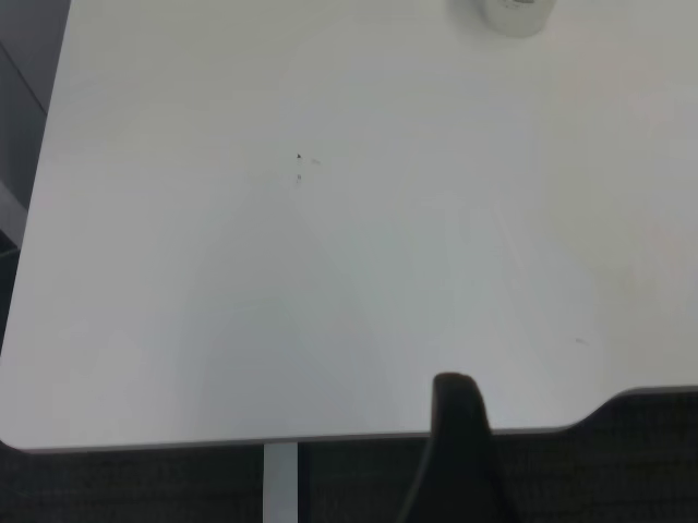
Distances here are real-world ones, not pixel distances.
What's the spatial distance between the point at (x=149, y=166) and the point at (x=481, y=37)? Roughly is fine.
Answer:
31 cm.
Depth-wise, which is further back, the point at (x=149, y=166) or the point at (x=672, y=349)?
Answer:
The point at (x=149, y=166).
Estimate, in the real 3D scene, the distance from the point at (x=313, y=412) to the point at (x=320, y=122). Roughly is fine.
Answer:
25 cm.
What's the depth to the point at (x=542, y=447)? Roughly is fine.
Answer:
117 cm.
